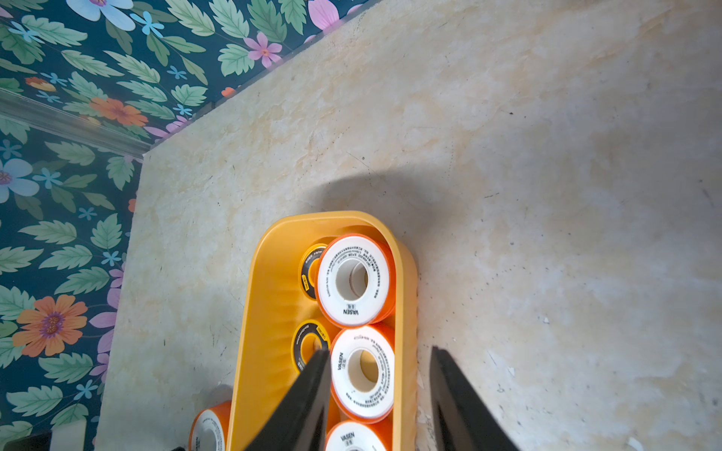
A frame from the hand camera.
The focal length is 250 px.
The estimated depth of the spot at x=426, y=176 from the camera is 9.8 inches.
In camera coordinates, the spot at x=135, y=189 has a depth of 24.3 inches.
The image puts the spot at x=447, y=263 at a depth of 8.9 inches.
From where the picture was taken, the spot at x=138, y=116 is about 20.9 inches away.
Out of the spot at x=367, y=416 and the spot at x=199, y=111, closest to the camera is the spot at x=367, y=416.
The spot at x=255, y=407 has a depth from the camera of 9.2 inches.
